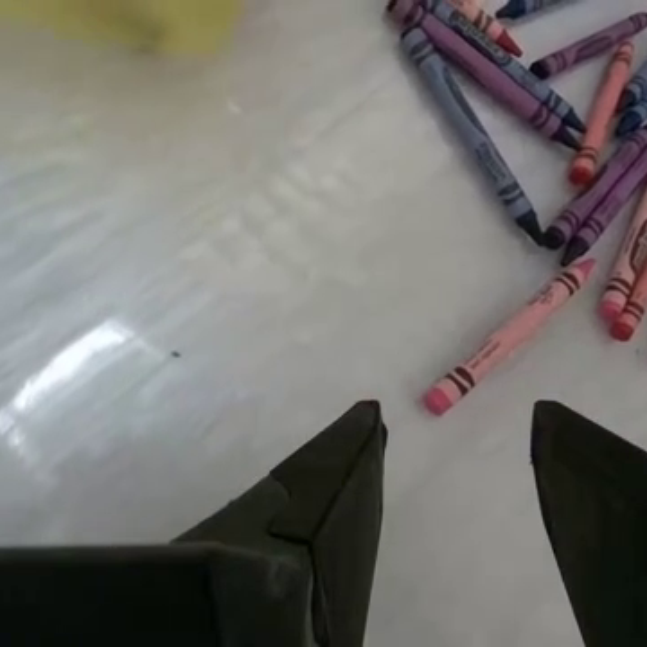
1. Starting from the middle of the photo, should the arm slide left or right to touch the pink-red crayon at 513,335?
Right.
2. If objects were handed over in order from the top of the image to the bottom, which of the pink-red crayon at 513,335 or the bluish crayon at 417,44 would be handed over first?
The bluish crayon.
